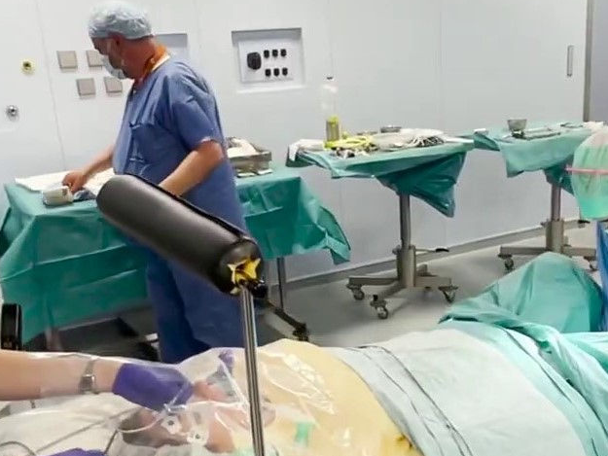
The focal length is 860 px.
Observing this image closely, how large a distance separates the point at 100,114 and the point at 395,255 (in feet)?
5.64

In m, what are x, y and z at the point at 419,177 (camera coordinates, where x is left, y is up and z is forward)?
(-0.58, 0.24, 4.20)

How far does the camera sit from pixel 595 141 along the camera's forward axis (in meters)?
2.27

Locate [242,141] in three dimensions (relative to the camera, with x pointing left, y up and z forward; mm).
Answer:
(283, 414, 4292)

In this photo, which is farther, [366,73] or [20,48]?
[366,73]

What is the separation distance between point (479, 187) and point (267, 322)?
5.94 ft

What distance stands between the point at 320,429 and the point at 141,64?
2.09m

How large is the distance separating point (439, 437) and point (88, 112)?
3086mm

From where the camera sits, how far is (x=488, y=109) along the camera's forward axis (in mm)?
5133

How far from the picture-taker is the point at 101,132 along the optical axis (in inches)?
164

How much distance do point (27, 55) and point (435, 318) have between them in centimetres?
217

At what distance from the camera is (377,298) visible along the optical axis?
14.2ft

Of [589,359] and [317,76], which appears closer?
[589,359]

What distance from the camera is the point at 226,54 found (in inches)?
169

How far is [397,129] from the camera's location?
4.48m

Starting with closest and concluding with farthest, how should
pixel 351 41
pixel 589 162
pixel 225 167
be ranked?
pixel 589 162, pixel 225 167, pixel 351 41

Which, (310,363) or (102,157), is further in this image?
(102,157)

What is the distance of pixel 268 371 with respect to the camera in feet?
4.96

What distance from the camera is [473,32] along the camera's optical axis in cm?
499

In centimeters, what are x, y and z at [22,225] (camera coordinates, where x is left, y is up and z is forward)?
(105, 0, 343)

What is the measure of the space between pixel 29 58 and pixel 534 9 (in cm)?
290

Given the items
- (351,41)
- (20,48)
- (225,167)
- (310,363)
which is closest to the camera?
(310,363)

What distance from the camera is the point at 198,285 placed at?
3148 mm
